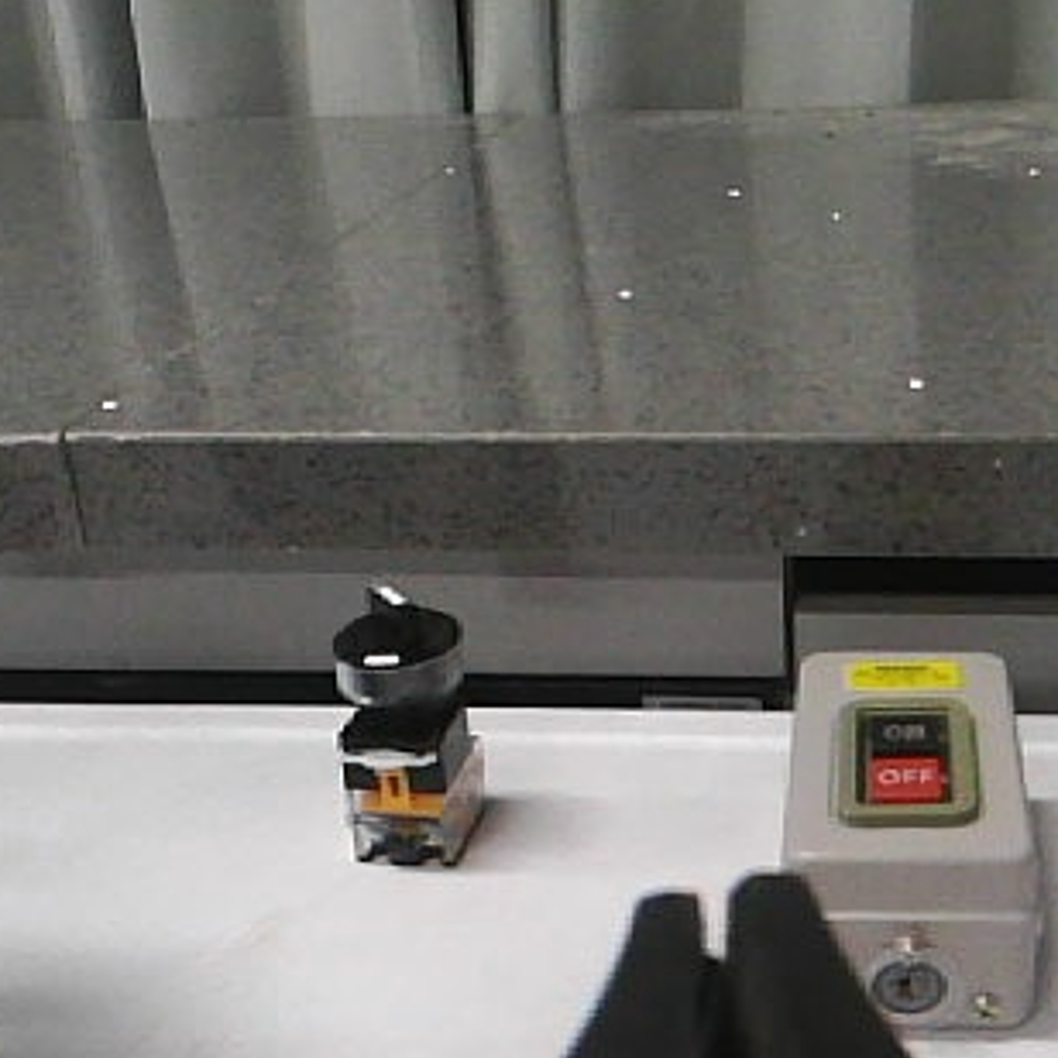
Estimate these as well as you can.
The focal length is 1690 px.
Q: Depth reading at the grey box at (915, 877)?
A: That's 37.9 cm.
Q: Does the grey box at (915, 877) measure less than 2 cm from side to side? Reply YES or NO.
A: NO
